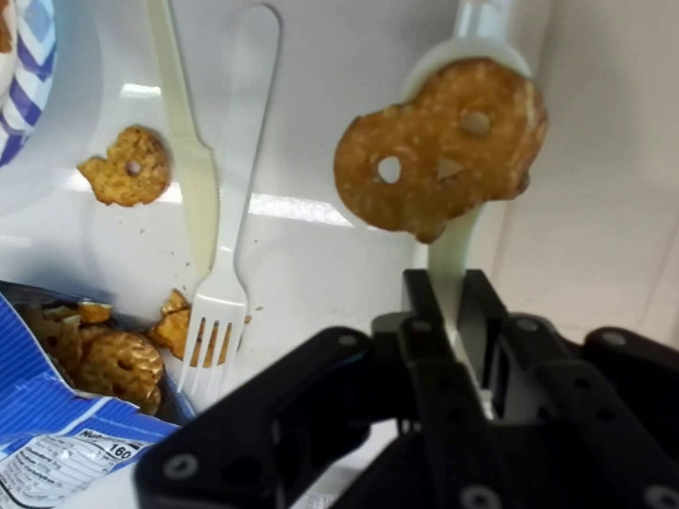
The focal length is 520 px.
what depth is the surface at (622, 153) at 0.226 m
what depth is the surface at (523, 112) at 0.139 m
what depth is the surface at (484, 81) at 0.137 m
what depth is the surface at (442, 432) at 0.083 m
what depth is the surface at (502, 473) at 0.073 m
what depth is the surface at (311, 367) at 0.110 m
